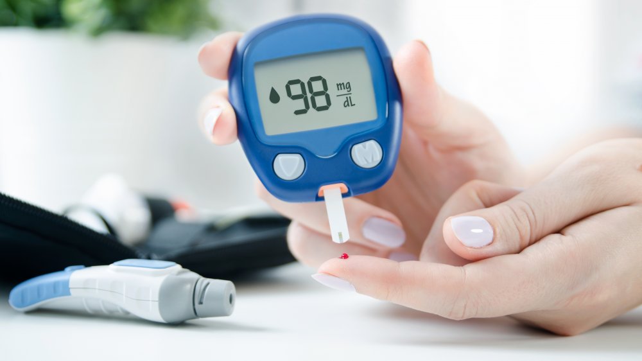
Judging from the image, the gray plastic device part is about 2.9 cm long.
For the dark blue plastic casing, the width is 6.6 cm.
